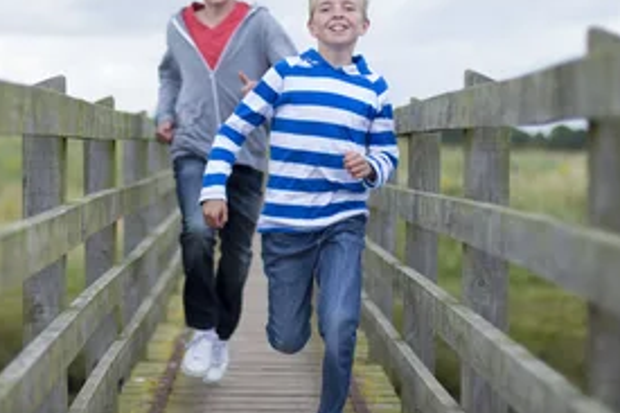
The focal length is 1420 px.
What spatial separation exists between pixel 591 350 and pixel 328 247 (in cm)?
215

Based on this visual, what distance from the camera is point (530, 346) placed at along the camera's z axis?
61.0 feet

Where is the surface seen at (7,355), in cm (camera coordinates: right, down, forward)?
(-395, 195, 1846)

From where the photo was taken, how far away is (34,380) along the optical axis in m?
3.83

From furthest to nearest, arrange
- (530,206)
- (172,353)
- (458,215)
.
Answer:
(530,206)
(172,353)
(458,215)

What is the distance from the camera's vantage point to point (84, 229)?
5.05 meters

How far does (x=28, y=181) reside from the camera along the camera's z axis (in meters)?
4.64

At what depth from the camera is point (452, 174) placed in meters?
28.9

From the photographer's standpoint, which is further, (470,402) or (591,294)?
(470,402)

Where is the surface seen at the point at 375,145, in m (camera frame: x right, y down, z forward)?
(0.24, -0.22, 5.15)

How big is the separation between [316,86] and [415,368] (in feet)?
4.37

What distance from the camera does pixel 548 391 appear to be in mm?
3307

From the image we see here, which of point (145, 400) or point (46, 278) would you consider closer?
point (46, 278)

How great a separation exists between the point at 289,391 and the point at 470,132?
262 centimetres

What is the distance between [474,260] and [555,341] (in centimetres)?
1495

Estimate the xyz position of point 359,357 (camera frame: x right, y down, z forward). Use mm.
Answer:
(285, 874, 8289)

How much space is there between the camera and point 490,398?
4756mm

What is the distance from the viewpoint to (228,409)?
650cm

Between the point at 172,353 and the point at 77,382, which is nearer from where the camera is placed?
the point at 172,353

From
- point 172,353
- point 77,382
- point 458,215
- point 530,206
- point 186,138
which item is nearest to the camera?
point 458,215

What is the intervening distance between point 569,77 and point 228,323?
3.77 meters

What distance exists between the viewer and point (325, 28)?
5.01 metres

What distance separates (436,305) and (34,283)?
1425 millimetres
